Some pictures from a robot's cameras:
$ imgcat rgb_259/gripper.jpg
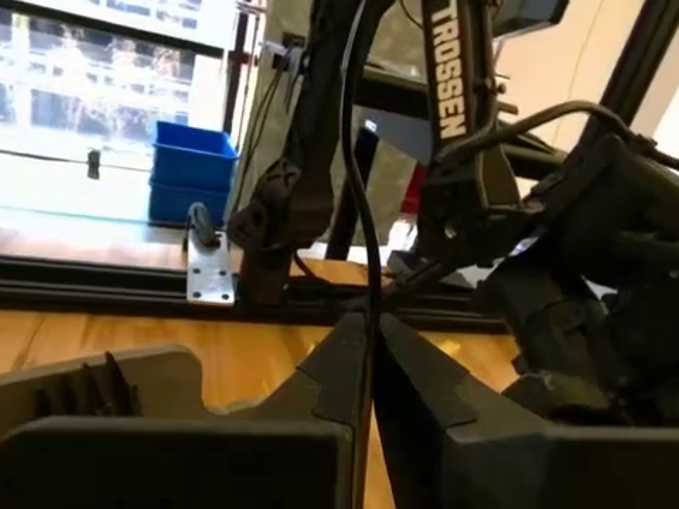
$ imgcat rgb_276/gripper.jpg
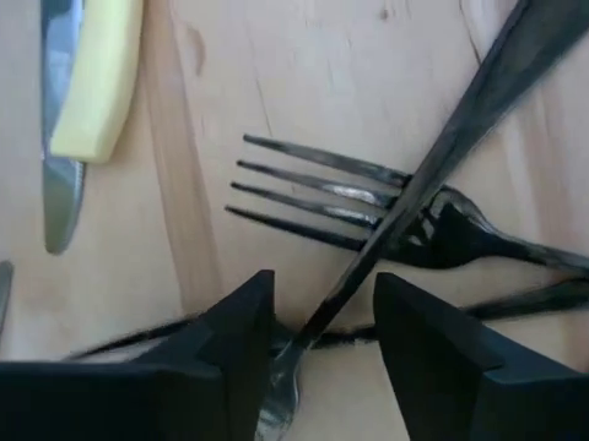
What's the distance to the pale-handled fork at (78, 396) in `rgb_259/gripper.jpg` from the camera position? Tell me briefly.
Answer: Around 0.11 meters.
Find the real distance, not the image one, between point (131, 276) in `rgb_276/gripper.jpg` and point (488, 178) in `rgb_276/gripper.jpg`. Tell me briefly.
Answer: The distance is about 0.12 meters.
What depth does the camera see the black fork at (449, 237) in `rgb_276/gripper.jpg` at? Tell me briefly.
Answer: It's roughly 0.11 meters from the lens.
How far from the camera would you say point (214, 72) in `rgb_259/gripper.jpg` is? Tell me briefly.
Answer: About 2.79 meters.
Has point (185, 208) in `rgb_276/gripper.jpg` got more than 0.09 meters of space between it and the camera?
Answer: Yes
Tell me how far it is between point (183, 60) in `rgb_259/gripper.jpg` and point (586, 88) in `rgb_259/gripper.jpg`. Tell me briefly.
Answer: The distance is about 2.43 meters.
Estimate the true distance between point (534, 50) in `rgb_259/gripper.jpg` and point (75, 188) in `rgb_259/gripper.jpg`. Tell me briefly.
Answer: Roughly 2.69 meters.
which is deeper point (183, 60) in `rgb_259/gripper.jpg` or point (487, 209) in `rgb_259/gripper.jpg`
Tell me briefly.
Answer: Point (183, 60) in `rgb_259/gripper.jpg` is the more distant one.
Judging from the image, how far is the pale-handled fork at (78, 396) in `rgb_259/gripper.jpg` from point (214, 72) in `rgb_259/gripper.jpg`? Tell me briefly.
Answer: My estimate is 3.00 meters.
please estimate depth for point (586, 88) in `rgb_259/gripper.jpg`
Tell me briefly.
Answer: 2.80 meters from the camera.
